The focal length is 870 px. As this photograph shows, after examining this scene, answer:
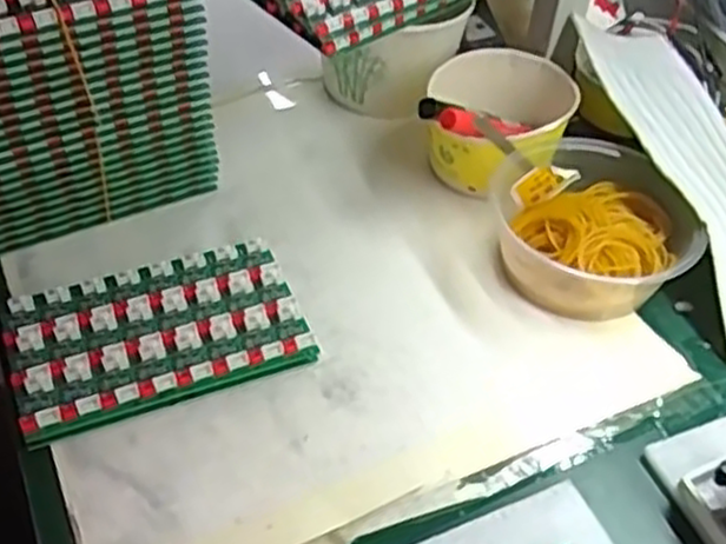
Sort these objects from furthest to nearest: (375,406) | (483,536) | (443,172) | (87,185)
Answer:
(443,172) → (87,185) → (375,406) → (483,536)

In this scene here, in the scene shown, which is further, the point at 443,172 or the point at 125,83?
the point at 443,172

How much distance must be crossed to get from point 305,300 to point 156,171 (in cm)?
14.9

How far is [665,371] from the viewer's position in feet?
1.821

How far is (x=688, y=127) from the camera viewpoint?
0.655m

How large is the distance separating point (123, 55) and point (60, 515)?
277 mm

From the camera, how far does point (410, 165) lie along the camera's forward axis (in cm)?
68.9

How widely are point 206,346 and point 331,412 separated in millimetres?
87

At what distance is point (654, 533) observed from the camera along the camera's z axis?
48.6cm

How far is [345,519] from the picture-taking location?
18.55 inches

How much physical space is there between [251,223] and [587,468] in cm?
28.8

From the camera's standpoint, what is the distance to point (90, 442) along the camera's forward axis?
494 millimetres

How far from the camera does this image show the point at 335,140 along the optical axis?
712mm

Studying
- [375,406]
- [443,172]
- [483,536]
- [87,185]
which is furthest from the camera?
[443,172]

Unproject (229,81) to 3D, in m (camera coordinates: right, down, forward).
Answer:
(-0.113, -0.161, 0.737)

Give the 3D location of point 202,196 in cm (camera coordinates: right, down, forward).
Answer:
(-12.0, -5.7, 65.0)

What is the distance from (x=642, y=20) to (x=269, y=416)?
1.670 ft

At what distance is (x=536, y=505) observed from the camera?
18.53 inches

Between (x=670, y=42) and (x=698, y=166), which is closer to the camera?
(x=698, y=166)

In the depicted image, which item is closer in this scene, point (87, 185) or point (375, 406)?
point (375, 406)

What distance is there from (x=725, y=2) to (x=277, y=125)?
385 millimetres

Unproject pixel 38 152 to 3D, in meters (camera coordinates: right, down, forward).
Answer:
(-0.212, -0.078, 0.570)

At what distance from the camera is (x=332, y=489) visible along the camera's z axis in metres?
0.482
